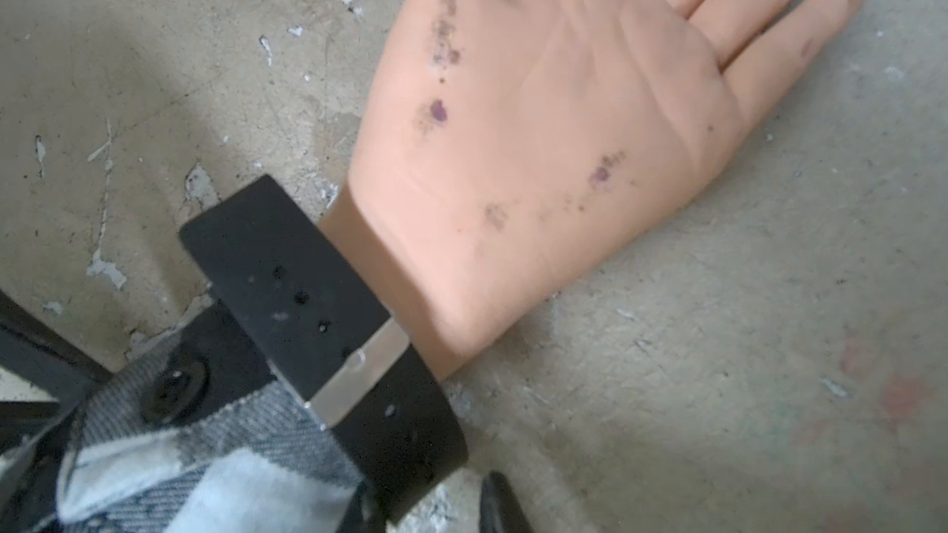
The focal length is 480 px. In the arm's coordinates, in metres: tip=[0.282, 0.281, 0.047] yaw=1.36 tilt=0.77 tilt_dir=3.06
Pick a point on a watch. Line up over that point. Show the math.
Watch: pixel (331, 335)
Going straight down, the gripper lands at: (430, 502)
Offset right in the image ≈ -0.015 m
Offset up in the image ≈ 0.028 m
Image right, in the arm's axes = (cos(yaw), sin(yaw)) = (cos(1.36), sin(1.36)) = (0.209, 0.978)
Image up, in the arm's axes = (-sin(yaw), cos(yaw)) = (-0.978, 0.209)
Move = offset right * image right + offset up * image up = -0.015 * (0.209, 0.978) + 0.028 * (-0.978, 0.209) = (-0.031, -0.009) m
Target = tip + move = (0.282, 0.281) + (-0.031, -0.009) = (0.251, 0.272) m
Length of the move = sqrt((-0.031)^2 + (-0.009)^2) = 0.032 m
Lined up before the move (within 0.02 m)? 0.032 >= 0.02, so no
